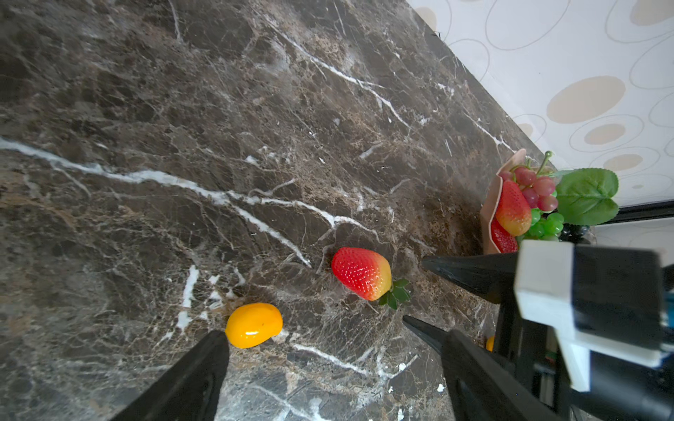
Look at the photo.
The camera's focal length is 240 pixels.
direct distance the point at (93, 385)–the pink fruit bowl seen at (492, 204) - 37.7 centimetres.
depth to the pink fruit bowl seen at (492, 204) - 28.7 centimetres.
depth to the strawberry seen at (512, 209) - 26.5 centimetres.
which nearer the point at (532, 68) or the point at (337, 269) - The point at (337, 269).
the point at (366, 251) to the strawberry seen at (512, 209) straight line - 18.0 centimetres.
